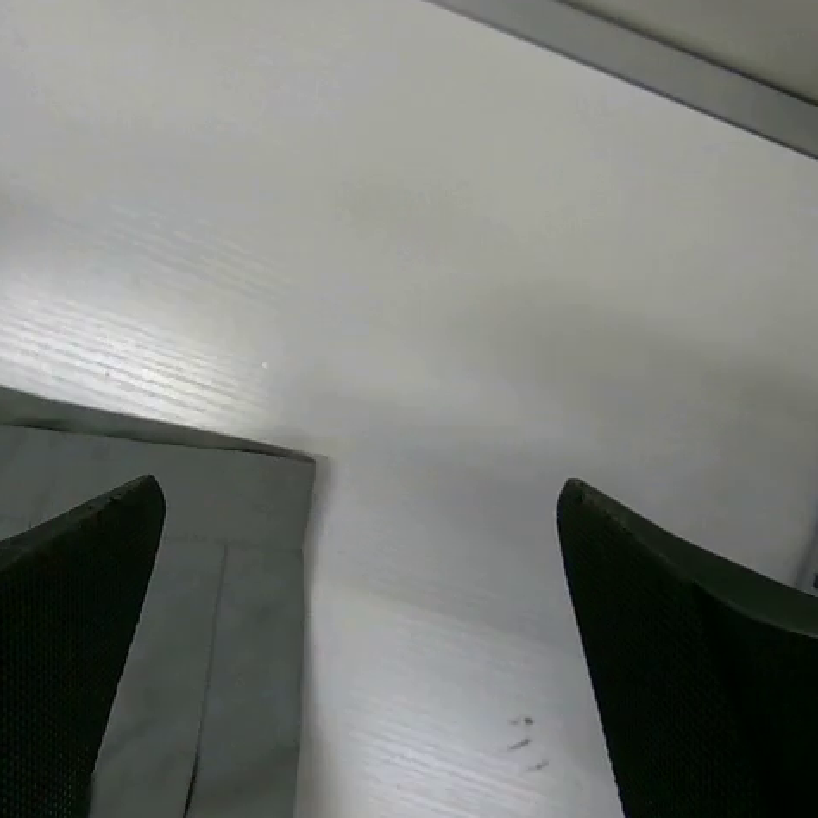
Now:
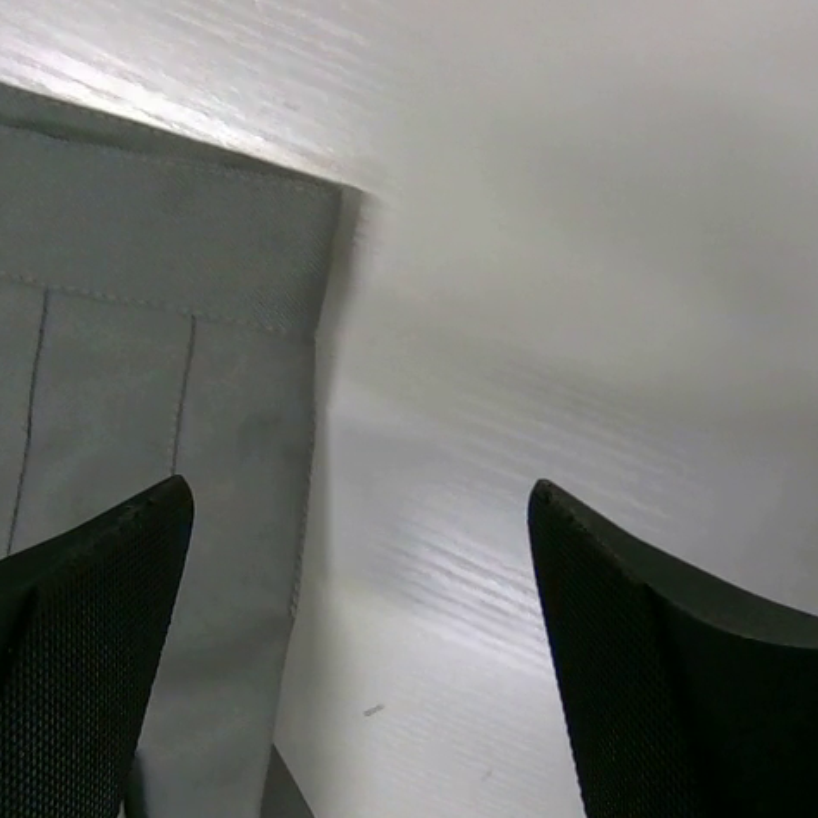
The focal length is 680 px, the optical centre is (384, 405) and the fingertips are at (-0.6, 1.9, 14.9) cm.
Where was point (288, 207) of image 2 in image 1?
[283, 471]
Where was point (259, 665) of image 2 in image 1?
[277, 783]
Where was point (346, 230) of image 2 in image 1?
[320, 482]
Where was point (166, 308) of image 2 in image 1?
[207, 539]
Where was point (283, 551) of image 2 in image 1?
[289, 696]
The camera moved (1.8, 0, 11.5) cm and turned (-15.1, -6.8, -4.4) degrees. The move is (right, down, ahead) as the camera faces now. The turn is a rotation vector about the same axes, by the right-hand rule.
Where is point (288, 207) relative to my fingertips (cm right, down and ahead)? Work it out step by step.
Match in image 1: (283, 471)
Lens distortion: small
Without the rotation = (283, 471) rotated by (15.1, 6.8, 4.4) degrees = (366, 286)
Disparity in y = 286 - 207 = 79 px
Pixels from centre = 286 - 405 = -119 px
Depth = (focal length * move down - pixels from centre * move ahead) / disparity = (680 * 0 - (-119) * 11.5) / 79 = (0 - (-1368.5)) / 79 = 1368.5 / 79 = 17.3 cm
Right of the camera = (x - centre x) * depth / focal length = (288 - 384) * 17.3 / 680 = -2.4 cm
Down from the camera = (y - centre y) * depth / focal length = (207 - 405) * 17.3 / 680 = -5.0 cm
From the fingertips = (right, down, depth) - fingertips = (-2.4, -5.0, 17.3) - (-0.6, 1.9, 14.9) = (-1.8, -6.9, 2.4) cm
Between the fingers? no
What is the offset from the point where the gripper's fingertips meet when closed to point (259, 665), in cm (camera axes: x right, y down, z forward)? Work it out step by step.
Match in image 1: (277, 783)
Lens distortion: small
Without the rotation = (277, 783) rotated by (15.1, 6.8, 4.4) degrees = (346, 566)
Disparity in y = 566 - 665 = -99 px
Pixels from centre = 566 - 405 = 161 px
Depth = (focal length * move down - pixels from centre * move ahead) / disparity = (680 * 0 - 161 * 11.5) / (-99) = (0 - 1851.5) / (-99) = -1851.5 / (-99) = 18.7 cm
Right of the camera = (x - centre x) * depth / focal length = (259 - 384) * 18.7 / 680 = -3.4 cm
Down from the camera = (y - centre y) * depth / focal length = (665 - 405) * 18.7 / 680 = 7.2 cm
From the fingertips = (right, down, depth) - fingertips = (-3.4, 7.2, 18.7) - (-0.6, 1.9, 14.9) = (-2.8, 5.3, 3.8) cm
Between the fingers? no
